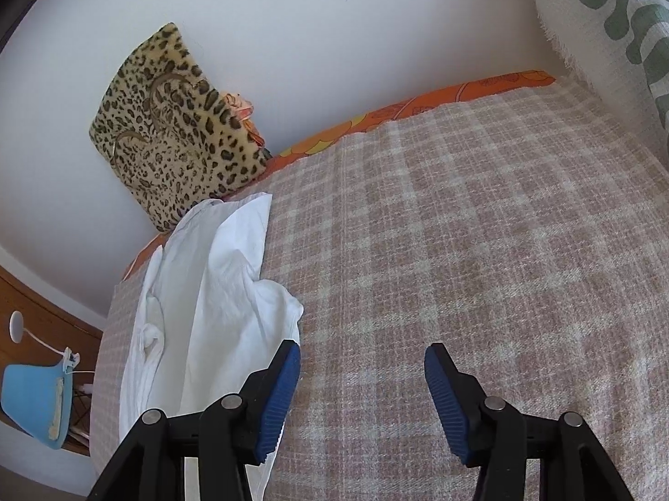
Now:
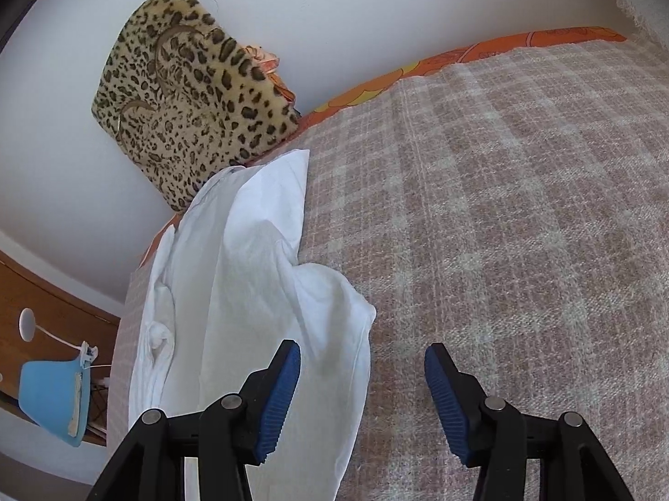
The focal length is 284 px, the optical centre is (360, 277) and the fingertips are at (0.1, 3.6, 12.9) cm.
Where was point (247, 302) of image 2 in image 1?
[223, 307]
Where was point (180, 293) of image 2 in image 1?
[167, 306]
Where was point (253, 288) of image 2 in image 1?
[227, 296]
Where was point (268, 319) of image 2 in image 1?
[237, 318]
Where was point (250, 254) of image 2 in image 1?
[226, 274]
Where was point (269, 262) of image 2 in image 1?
[238, 280]
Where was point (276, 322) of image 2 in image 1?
[243, 319]
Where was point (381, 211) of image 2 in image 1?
[315, 246]
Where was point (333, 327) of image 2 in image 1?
[278, 321]
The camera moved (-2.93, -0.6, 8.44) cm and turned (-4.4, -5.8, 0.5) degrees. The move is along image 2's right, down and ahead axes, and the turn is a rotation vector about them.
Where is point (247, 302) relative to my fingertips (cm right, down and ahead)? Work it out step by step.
Match in image 1: (223, 307)
Lens distortion: too large to triangulate
Estimated depth: about 17.7 cm
Right of the camera: about -7.5 cm
Down from the camera: about 1.6 cm
Offset = (right, down, depth) - fingertips = (-7.5, 1.6, 17.7) - (0.1, 3.6, 12.9) = (-7.6, -2.0, 4.8) cm
Between the fingers? no
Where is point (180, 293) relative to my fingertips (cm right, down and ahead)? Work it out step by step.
Match in image 1: (167, 306)
Lens distortion: too large to triangulate
Estimated depth: about 27.8 cm
Right of the camera: about -20.6 cm
Down from the camera: about 1.8 cm
Offset = (right, down, depth) - fingertips = (-20.6, 1.8, 27.8) - (0.1, 3.6, 12.9) = (-20.7, -1.8, 14.9) cm
Between the fingers? no
